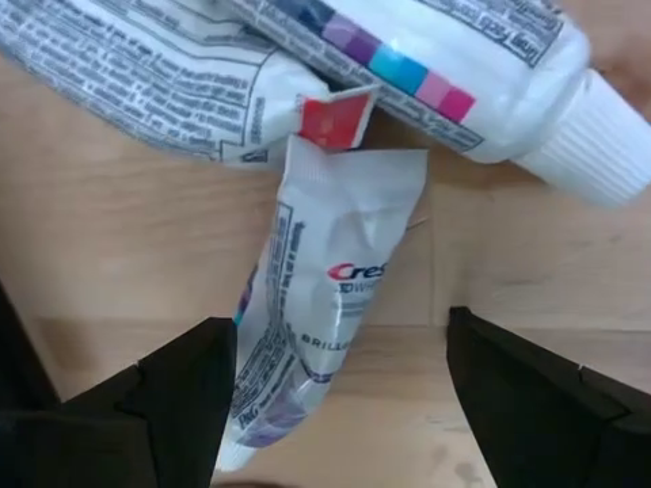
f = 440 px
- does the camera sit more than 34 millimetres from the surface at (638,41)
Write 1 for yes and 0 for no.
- 1
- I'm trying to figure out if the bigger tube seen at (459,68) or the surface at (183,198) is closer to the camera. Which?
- The bigger tube seen at (459,68)
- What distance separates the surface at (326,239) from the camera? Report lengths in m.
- 0.077 metres
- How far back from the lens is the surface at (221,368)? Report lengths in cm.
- 8.7 centimetres
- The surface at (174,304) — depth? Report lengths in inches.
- 4.8 inches
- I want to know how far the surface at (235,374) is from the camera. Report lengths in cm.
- 10.0 centimetres
